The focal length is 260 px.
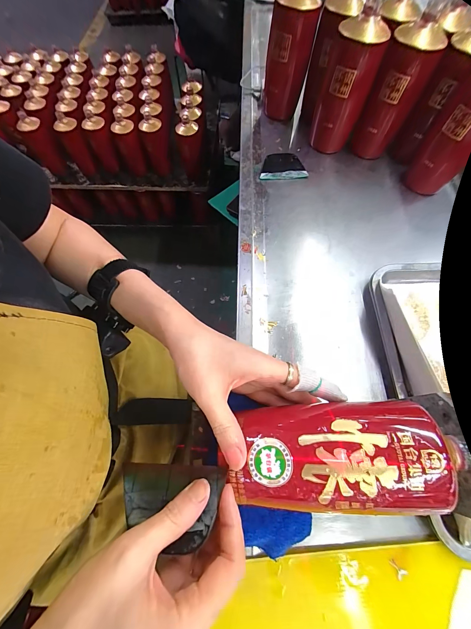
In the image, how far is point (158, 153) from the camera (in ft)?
3.083

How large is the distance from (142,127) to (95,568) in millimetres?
1074

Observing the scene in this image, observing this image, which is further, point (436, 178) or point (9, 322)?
point (436, 178)

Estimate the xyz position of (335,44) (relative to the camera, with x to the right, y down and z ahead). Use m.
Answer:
(0.173, -0.468, 0.449)

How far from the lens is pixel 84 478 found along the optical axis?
175mm

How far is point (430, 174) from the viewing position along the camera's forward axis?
47.7 centimetres

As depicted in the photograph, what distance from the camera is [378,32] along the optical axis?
0.408m

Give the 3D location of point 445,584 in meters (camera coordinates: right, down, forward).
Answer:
(0.207, 0.266, 0.255)

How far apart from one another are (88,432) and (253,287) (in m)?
0.282

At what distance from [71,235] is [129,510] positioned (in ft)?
0.891

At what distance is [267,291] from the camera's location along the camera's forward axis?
39.6 cm

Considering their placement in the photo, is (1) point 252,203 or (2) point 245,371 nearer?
(2) point 245,371

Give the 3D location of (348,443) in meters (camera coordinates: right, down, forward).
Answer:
(0.084, 0.096, 0.193)

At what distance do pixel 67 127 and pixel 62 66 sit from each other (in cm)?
37.8

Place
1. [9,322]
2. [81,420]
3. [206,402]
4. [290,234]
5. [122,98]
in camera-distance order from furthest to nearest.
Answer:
[122,98], [290,234], [206,402], [81,420], [9,322]

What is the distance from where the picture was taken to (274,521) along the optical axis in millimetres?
230

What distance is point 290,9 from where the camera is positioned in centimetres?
45.1

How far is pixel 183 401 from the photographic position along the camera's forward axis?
13.88 inches

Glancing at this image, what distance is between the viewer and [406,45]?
410mm

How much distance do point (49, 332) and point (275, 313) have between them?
0.918 feet

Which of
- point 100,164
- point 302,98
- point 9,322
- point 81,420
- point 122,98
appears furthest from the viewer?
point 100,164

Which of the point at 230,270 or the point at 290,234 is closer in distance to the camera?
the point at 290,234

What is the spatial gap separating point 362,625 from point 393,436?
0.207 meters
